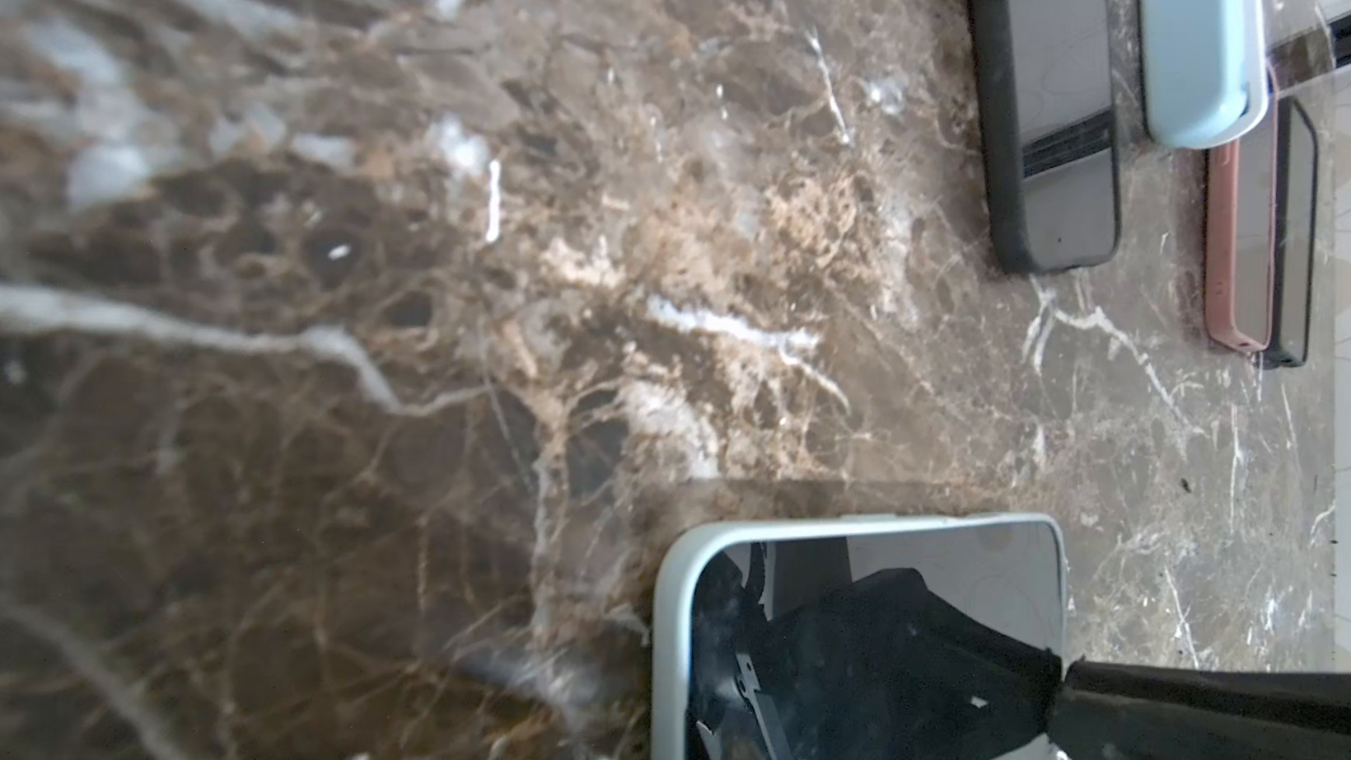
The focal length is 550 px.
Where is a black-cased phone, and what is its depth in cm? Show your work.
Pixel: (1299, 140)
Edges: (1283, 366), (1303, 107)
Size in the image = √((1303 − 1283)² + (366 − 107)²) = 260 px
True size ≈ 15.6 cm
Depth = focal length × true size / size in the image = 550 × 15.6 / 260 = 33.0 cm
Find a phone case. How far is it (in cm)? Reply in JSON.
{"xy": [684, 563], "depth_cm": 10.0}
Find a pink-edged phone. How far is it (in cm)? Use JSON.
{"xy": [1239, 226], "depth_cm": 28.7}
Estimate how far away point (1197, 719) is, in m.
0.140
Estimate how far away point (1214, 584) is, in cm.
29.4
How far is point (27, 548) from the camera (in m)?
0.063
